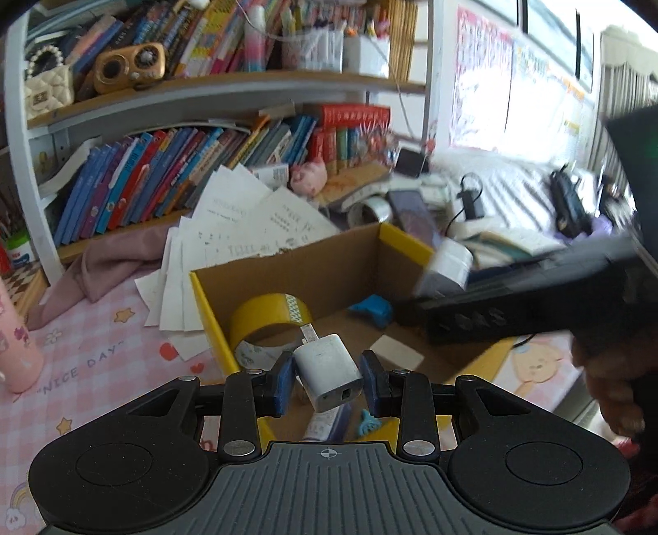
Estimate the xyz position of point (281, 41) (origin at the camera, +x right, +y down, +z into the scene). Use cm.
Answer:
(-10.7, -53.0, 51.2)

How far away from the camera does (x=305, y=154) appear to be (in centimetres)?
69.8

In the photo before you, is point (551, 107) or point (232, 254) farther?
point (551, 107)

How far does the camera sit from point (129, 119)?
22.09 inches

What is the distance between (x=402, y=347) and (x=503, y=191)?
3.718 feet

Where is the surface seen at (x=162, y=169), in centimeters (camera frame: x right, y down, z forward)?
(-35.5, -24.1, 54.5)

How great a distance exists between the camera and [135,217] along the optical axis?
0.560 meters

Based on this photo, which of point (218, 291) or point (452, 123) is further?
point (452, 123)

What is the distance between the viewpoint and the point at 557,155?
1.722 meters

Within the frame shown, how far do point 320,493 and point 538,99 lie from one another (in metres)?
2.178

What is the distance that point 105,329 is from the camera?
357 mm

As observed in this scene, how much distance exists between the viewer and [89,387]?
27.2 cm

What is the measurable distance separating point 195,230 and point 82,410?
1.187ft

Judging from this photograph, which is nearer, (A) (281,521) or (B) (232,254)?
(A) (281,521)

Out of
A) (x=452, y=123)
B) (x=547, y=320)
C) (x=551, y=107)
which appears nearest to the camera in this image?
(x=547, y=320)

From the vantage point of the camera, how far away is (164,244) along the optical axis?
0.475m

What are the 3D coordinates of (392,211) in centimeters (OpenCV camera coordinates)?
(11.8, -13.8, 56.5)

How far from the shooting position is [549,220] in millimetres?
1309

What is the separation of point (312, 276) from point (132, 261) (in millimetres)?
350

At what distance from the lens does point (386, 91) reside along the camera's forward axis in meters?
0.711

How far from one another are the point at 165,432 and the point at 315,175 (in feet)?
2.137

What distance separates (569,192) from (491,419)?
76.86 inches

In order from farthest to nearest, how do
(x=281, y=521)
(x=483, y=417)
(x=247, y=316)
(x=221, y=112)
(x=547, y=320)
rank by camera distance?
1. (x=221, y=112)
2. (x=247, y=316)
3. (x=547, y=320)
4. (x=483, y=417)
5. (x=281, y=521)
